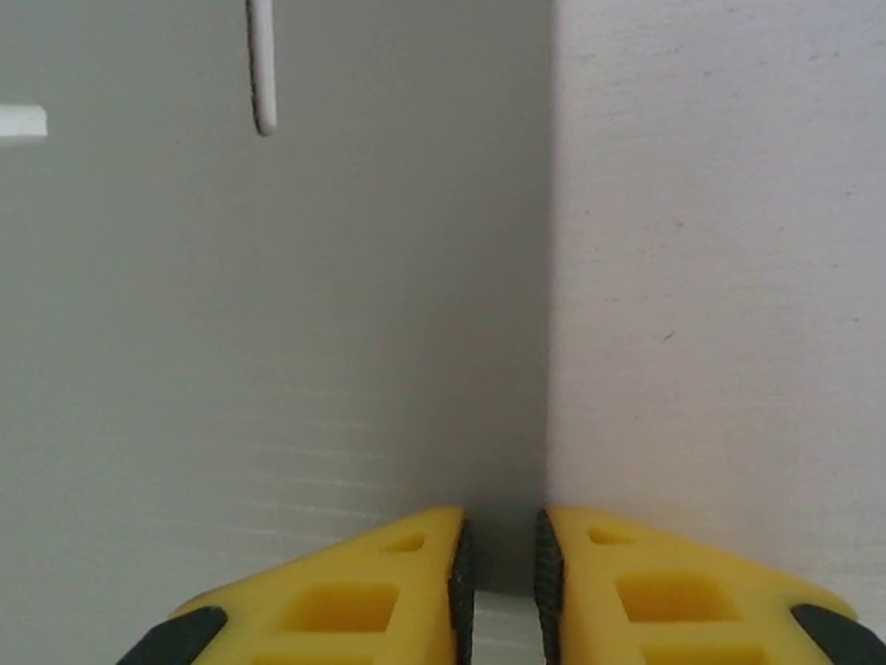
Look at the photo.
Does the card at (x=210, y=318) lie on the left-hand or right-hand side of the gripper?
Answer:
The lateral correction needed for the card at (x=210, y=318) is to the left.
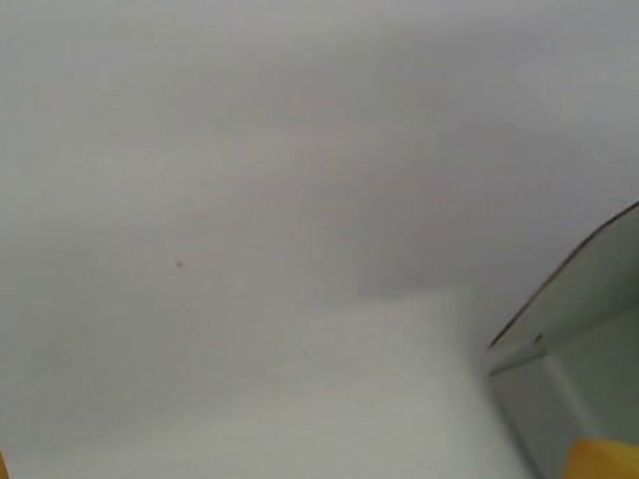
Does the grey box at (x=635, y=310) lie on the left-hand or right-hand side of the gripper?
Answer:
The lateral correction needed for the grey box at (x=635, y=310) is to the right.
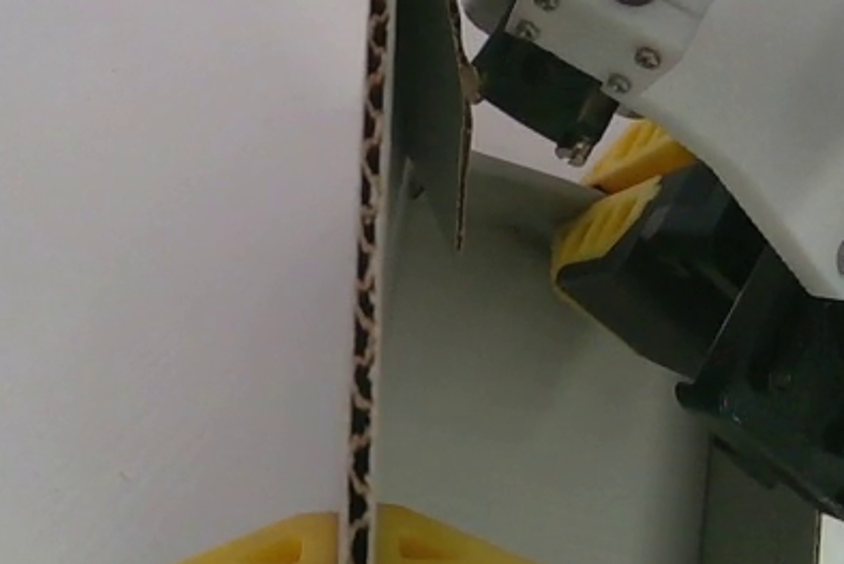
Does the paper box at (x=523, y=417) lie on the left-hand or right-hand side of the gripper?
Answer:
The lateral correction needed for the paper box at (x=523, y=417) is to the right.
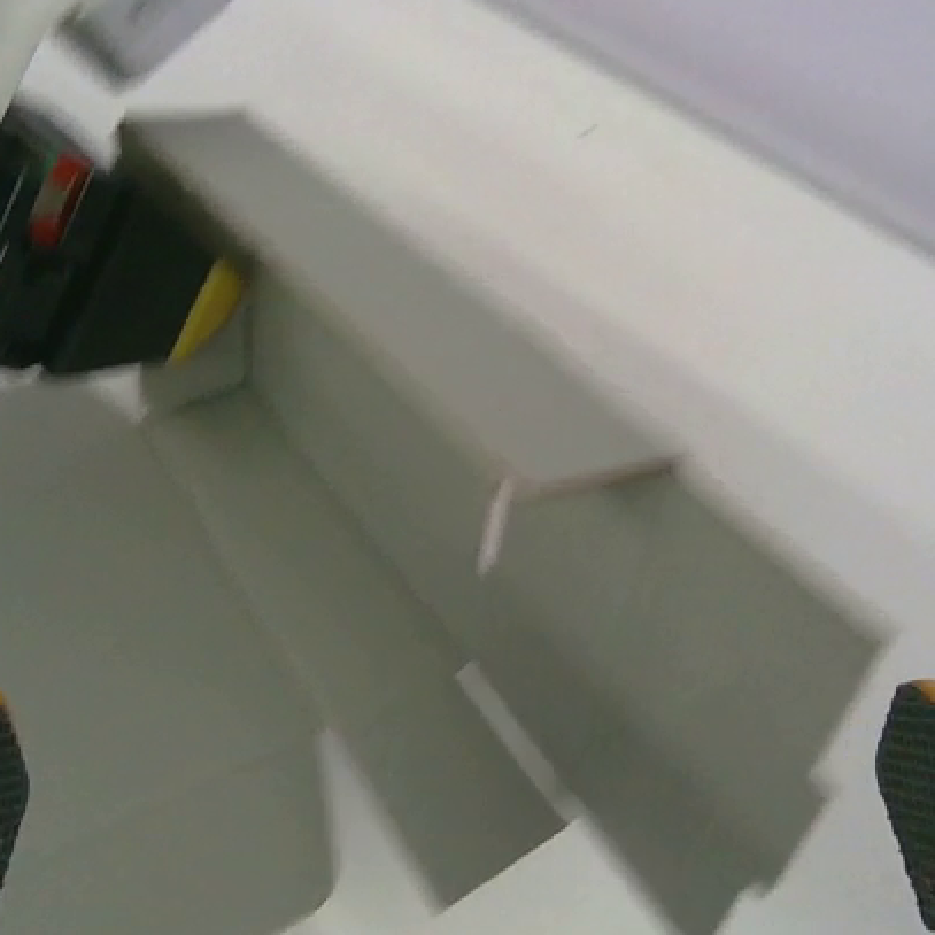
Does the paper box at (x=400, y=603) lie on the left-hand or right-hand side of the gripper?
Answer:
The lateral correction needed for the paper box at (x=400, y=603) is to the left.
